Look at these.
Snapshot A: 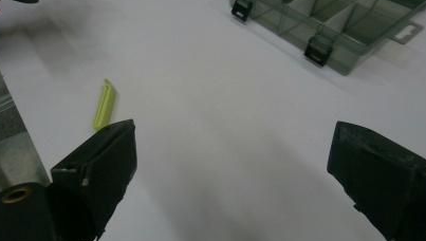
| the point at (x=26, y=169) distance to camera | 279 mm |
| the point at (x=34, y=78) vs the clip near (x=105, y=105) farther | the point at (x=34, y=78) |
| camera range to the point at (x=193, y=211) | 185 mm |
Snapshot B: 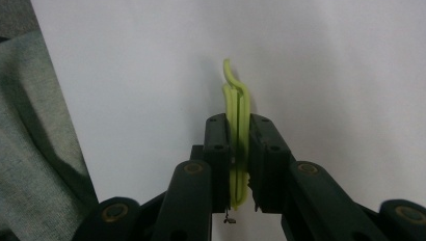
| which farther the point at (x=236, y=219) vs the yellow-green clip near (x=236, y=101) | the point at (x=236, y=219) |
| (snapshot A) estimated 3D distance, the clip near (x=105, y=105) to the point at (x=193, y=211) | 136 mm |
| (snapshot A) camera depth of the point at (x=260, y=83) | 254 mm |
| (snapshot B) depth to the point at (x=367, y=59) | 122 mm |
